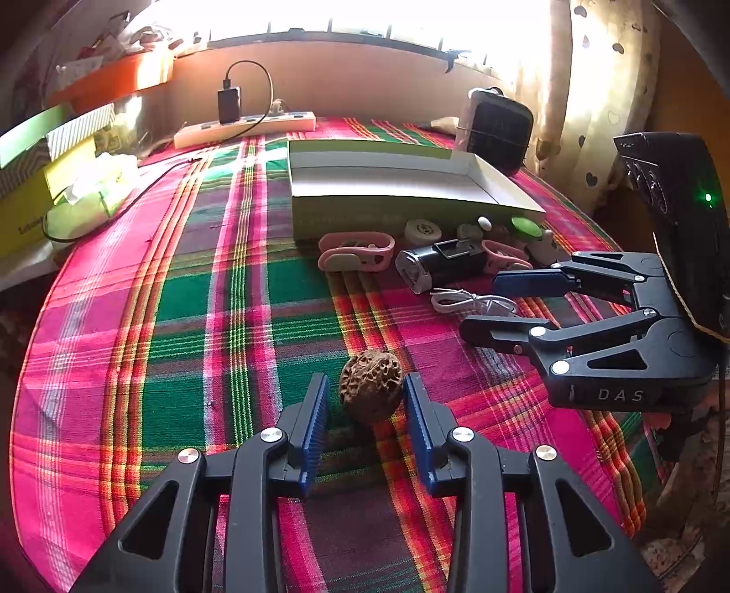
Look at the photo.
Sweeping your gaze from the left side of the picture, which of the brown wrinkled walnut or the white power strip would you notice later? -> the brown wrinkled walnut
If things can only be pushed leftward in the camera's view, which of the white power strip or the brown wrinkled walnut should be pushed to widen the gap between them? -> the white power strip
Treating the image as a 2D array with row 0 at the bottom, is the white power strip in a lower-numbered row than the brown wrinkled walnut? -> no
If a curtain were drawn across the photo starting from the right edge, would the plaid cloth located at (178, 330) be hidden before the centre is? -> no
